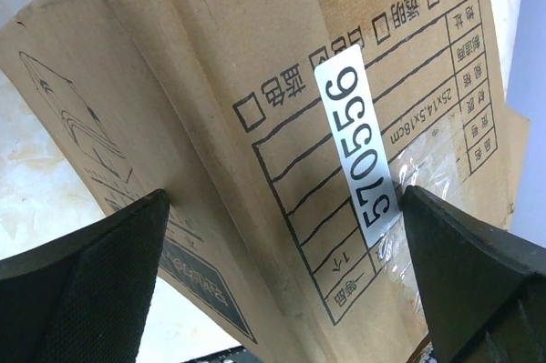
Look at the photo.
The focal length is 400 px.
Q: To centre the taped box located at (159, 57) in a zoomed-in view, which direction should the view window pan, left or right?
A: left
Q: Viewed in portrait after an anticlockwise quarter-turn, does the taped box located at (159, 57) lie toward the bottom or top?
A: bottom
